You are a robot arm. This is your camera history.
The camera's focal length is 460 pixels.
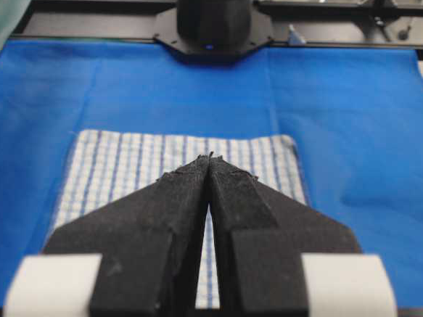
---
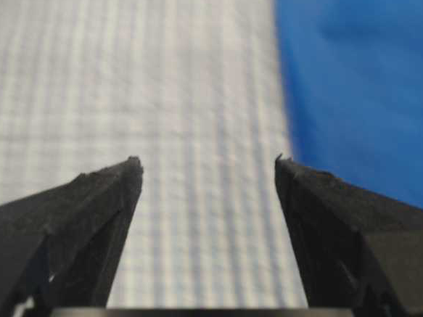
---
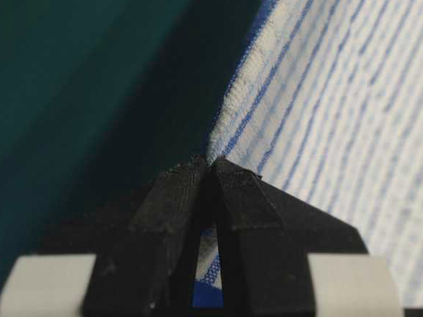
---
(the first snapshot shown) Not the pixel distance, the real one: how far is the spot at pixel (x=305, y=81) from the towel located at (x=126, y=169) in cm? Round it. 32 cm
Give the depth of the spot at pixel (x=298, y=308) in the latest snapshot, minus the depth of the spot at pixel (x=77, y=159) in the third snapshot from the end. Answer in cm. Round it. -48 cm
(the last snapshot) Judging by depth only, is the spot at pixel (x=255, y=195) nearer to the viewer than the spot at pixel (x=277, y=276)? no
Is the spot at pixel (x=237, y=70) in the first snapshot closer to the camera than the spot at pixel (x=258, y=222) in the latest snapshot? no
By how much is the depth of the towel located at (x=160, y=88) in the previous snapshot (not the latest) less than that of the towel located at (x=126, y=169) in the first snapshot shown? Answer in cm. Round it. 15 cm
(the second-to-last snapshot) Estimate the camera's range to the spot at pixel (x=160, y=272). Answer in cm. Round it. 32 cm
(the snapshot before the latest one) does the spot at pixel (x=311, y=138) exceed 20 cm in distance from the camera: yes
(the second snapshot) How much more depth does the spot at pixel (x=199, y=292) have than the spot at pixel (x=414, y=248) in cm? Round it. 22 cm
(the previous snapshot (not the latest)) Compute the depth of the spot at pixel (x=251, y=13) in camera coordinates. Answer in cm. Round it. 44 cm
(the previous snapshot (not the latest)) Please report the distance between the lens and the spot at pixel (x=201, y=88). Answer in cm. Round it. 40 cm
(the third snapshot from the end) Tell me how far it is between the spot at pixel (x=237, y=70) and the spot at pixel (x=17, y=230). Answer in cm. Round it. 64 cm
